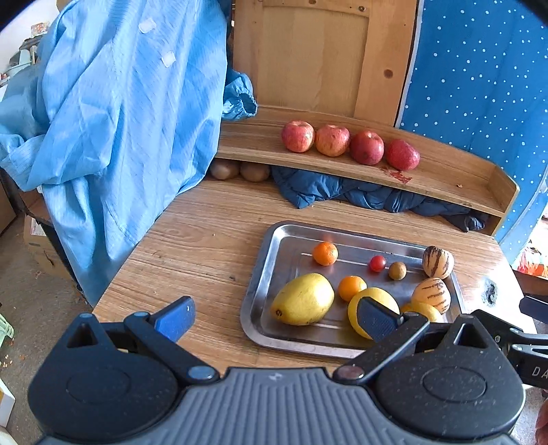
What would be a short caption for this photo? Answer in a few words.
Robot gripper above a fruit tray
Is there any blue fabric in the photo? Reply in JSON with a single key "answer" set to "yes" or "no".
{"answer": "yes"}
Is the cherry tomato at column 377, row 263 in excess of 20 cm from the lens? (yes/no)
yes
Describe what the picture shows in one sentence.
A black gripper reaches over a wooden table holding a metal tray of assorted fruit, with four red apples on a wooden shelf behind it and blue fabric hanging on both sides.
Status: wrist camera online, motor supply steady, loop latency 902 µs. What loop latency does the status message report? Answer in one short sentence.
The reported loop latency is 902 µs.
